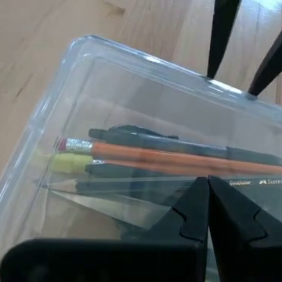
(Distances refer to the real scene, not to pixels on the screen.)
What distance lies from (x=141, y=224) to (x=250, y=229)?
0.278 feet

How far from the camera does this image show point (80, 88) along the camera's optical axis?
0.524 ft

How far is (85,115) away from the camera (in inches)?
6.04

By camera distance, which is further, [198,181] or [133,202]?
[133,202]

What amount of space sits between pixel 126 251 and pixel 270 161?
15.0 centimetres

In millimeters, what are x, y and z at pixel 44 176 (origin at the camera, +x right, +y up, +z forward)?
(-49, -19, 138)

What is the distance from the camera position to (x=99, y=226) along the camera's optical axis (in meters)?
0.134

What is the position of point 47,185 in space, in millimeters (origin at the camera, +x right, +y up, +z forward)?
(-47, -23, 137)

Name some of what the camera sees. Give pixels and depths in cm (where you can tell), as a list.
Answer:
- orange pencil (196, 160): 15.0 cm
- clear lid (180, 184)

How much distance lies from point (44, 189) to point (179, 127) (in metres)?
0.084

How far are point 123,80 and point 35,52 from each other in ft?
0.181

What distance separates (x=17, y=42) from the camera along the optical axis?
16.4cm

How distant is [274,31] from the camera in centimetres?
20.8

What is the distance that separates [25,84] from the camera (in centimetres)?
15.6

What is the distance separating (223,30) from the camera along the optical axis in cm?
13.0

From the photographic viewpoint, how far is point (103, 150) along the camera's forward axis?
14.5cm

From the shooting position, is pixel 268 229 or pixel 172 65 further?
pixel 172 65

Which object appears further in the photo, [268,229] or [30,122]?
[30,122]
